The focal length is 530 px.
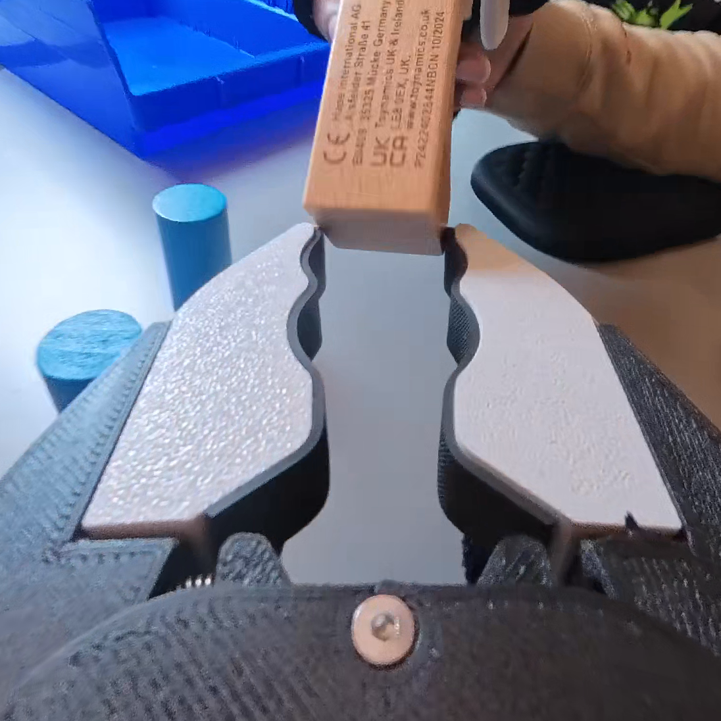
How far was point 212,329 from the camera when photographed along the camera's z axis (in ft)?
0.31

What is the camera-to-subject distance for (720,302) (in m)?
0.30

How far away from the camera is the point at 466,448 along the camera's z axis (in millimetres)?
74

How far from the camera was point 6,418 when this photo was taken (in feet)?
0.72

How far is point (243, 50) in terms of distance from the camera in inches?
19.07

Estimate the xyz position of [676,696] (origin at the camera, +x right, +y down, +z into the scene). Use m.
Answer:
(0.027, 0.028, 0.050)

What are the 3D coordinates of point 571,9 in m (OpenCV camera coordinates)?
(0.124, -0.205, 0.271)

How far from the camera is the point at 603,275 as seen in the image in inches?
12.03

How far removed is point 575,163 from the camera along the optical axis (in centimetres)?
35.0

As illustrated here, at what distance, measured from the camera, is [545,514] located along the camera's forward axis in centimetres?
6.7

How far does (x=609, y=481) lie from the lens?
70 mm

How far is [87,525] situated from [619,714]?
0.190 ft

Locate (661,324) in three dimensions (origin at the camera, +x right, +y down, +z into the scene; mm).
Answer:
(165, -22, 281)
